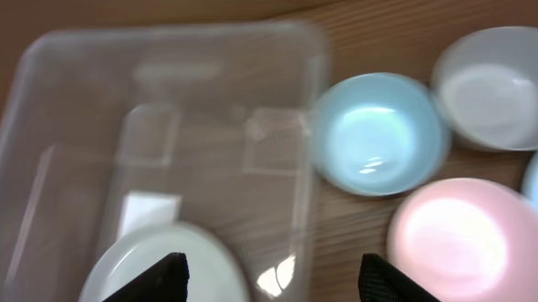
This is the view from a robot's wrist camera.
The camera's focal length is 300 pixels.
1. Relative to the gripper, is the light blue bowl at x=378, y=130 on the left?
no
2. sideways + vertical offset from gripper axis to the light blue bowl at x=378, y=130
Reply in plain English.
To center the light blue bowl at x=378, y=130 on the tool axis, the gripper moves 4.7 inches to the right and 1.2 inches down.
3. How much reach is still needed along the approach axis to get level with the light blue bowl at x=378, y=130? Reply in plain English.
The fingertips would draw level with the light blue bowl at x=378, y=130 after a forward move of 9.2 inches.
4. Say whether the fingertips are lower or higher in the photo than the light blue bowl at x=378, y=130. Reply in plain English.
In the photo, the fingertips appear lower than the light blue bowl at x=378, y=130.
